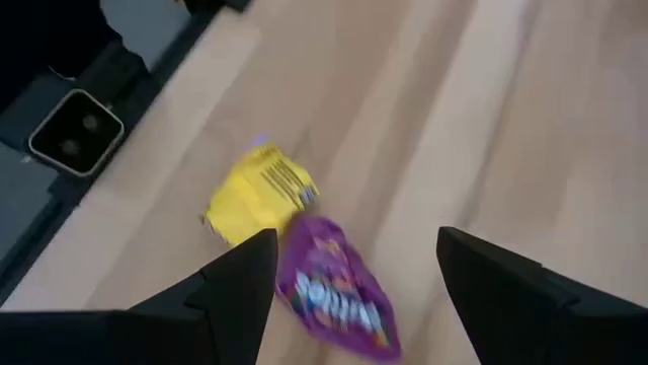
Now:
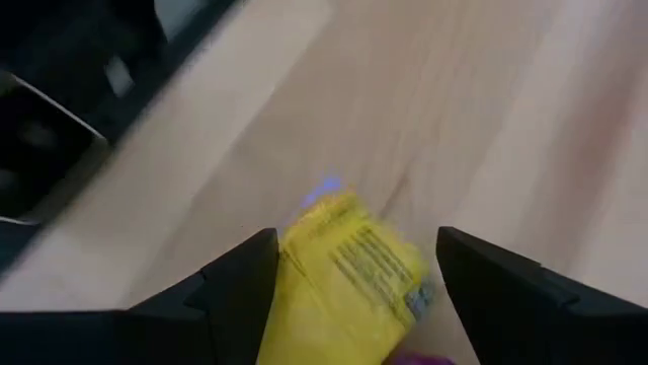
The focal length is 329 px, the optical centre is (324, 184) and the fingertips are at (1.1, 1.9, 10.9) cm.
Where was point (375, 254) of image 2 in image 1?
[283, 172]
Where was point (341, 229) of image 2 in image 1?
[266, 161]
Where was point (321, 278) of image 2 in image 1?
[255, 182]
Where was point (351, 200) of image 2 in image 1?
[273, 147]
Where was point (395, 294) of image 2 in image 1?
[293, 190]
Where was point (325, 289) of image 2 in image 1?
[257, 186]
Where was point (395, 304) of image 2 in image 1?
[293, 196]
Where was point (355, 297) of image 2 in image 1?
[273, 191]
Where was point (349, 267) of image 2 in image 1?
[269, 178]
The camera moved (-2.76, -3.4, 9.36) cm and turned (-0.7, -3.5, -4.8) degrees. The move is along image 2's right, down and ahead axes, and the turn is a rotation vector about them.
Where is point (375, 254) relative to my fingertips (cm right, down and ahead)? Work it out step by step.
Match in image 1: (283, 172)
Lens distortion: small
With the camera's turn undone = (283, 172) rotated by (0.7, 3.5, 4.8) degrees = (305, 166)
Parallax in y = 166 − 254 = -88 px
Pixels from centre = 166 − 184 = -18 px
Depth = (focal length × move down − pixels from centre × move ahead) ÷ parallax = (329 × (-3.4) − (-18) × 9.36) ÷ (-88) = (-1118.6 − (-168.48)) ÷ (-88) = -950.12 ÷ (-88) = 10.8 cm
Right of the camera = (x − centre x) × depth ÷ focal length = (375 − 324) × 10.8 ÷ 329 = 1.7 cm
Down from the camera = (y − centre y) × depth ÷ focal length = (254 − 184) × 10.8 ÷ 329 = 2.3 cm
From the fingertips = (right, down, depth) − fingertips = (1.7, 2.3, 10.8) − (1.1, 1.9, 10.9) = (0.6, 0.4, -0.1) cm
Between the fingers? yes
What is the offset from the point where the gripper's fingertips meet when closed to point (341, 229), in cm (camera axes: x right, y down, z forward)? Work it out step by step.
Match in image 1: (266, 161)
Lens distortion: small
With the camera's turn undone = (266, 161) rotated by (0.7, 3.5, 4.8) degrees = (289, 153)
Parallax in y = 153 − 229 = -76 px
Pixels from centre = 153 − 184 = -31 px
Depth = (focal length × move down − pixels from centre × move ahead) ÷ parallax = (329 × (-3.4) − (-31) × 9.36) ÷ (-76) = (-1118.6 − (-290.16)) ÷ (-76) = -828.44 ÷ (-76) = 10.9 cm
Right of the camera = (x − centre x) × depth ÷ focal length = (341 − 324) × 10.9 ÷ 329 = 0.6 cm
Down from the camera = (y − centre y) × depth ÷ focal length = (229 − 184) × 10.9 ÷ 329 = 1.5 cm
From the fingertips = (right, down, depth) − fingertips = (0.6, 1.5, 10.9) − (1.1, 1.9, 10.9) = (-0.5, -0.4, 0.0) cm
Between the fingers? yes
